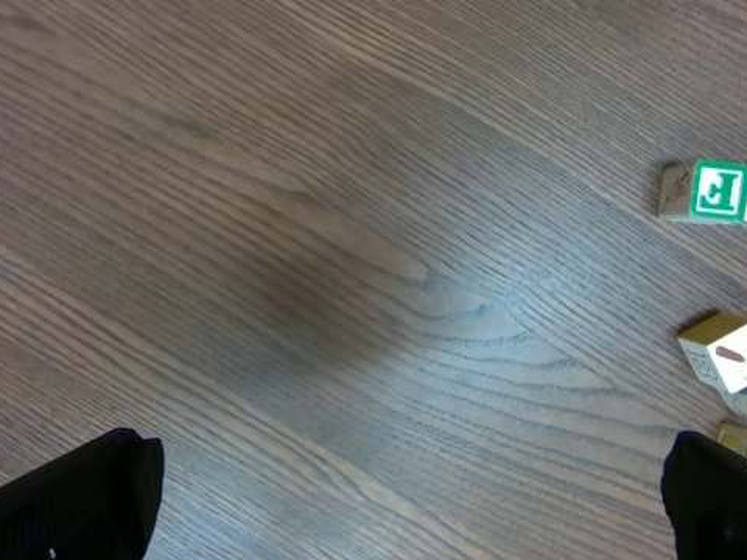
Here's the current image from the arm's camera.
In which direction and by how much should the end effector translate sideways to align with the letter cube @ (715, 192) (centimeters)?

16.8 cm to the right

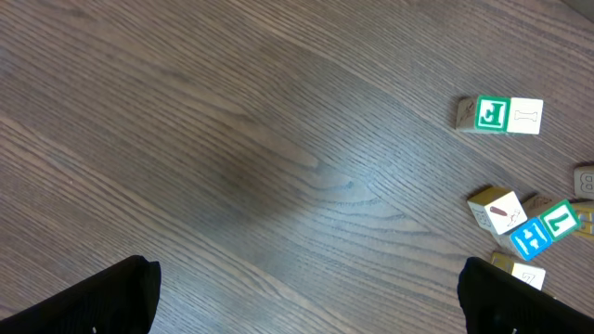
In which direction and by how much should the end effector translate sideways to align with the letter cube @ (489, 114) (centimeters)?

16.8 cm to the right

